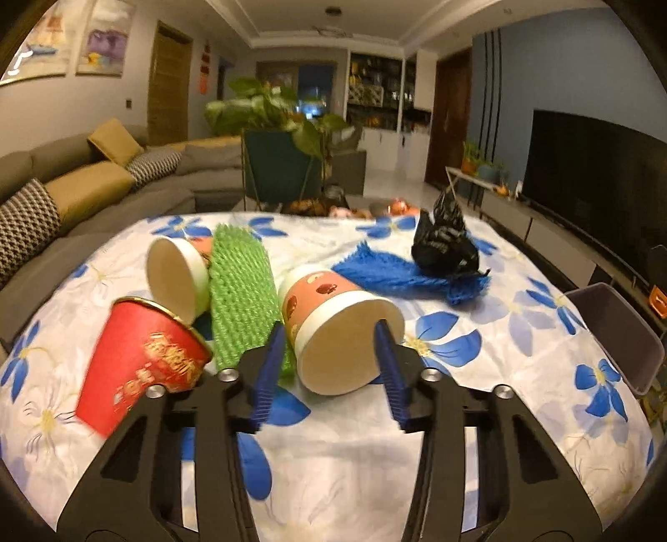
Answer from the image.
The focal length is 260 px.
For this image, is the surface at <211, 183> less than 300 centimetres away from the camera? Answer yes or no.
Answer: yes
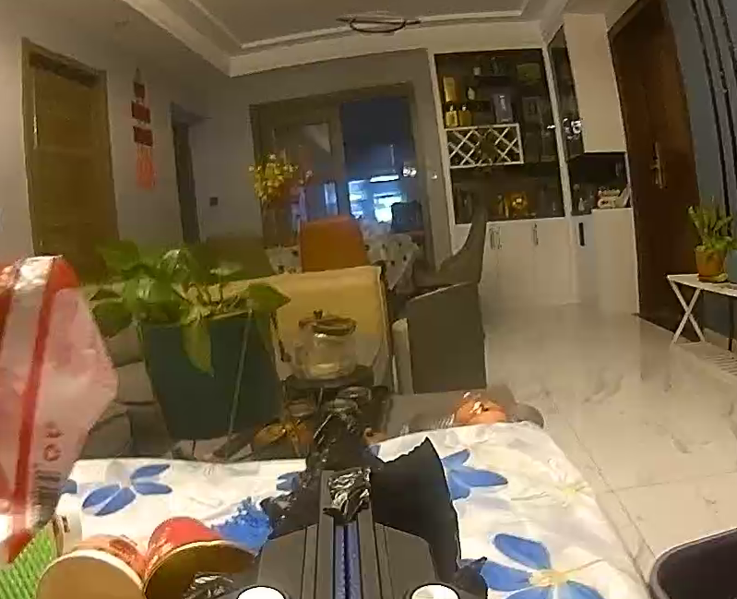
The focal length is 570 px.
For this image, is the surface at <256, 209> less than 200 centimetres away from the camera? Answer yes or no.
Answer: no
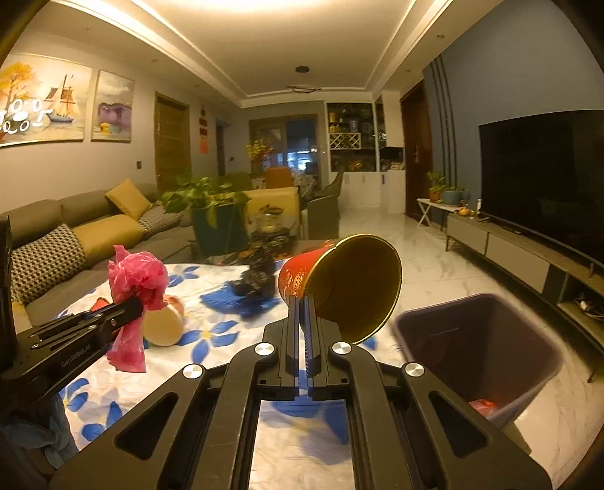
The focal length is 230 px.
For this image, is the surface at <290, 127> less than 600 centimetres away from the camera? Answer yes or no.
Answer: yes
